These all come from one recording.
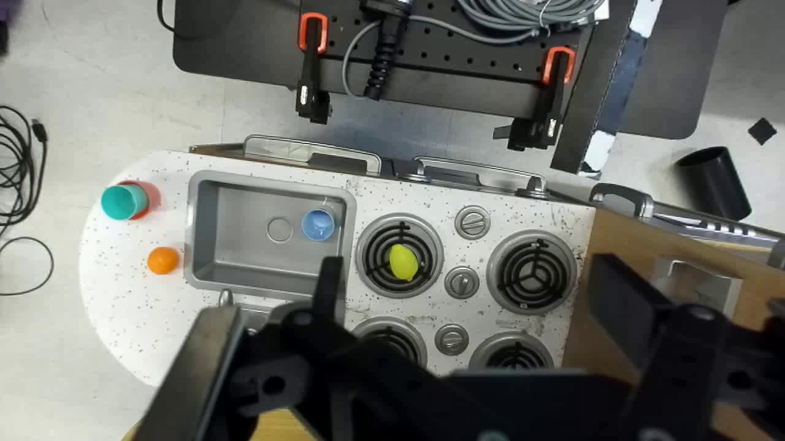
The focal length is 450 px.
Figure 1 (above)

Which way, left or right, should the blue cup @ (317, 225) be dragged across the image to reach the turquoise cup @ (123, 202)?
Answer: left
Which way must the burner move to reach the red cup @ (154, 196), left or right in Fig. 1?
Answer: left
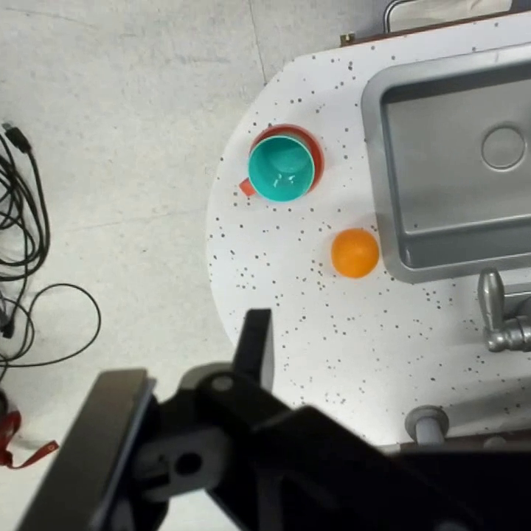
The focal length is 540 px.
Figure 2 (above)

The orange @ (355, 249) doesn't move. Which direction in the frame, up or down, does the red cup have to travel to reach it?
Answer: down
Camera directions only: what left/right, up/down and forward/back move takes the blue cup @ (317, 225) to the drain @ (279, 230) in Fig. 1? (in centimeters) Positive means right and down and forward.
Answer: -7.6, +0.9, +7.3
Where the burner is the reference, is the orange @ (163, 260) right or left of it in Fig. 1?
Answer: left
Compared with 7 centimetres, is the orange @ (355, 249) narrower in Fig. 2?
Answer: yep
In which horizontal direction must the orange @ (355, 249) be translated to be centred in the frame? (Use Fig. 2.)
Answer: left
